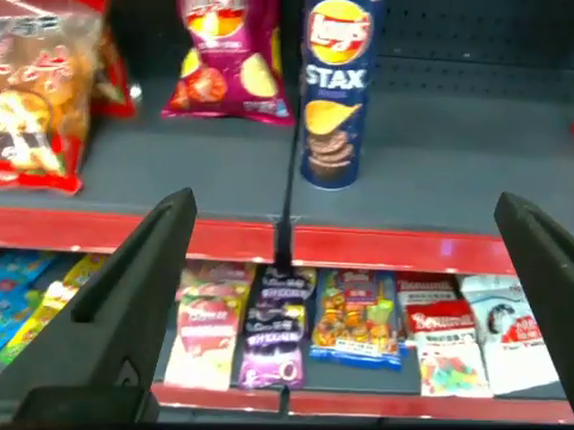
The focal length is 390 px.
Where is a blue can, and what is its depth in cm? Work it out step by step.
Position in the image: (334, 97)
Edges: (303, 91), (366, 95)
Size in pixels = √((366 - 303)² + (95 - 91)²) = 63 px
Physical size ≈ 5.7 cm
Distance = focal length × physical size / size in pixels = 390 × 5.7 / 63 = 35.3 cm
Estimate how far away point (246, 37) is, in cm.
45.7
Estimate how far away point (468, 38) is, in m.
0.558
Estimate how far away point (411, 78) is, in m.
0.592
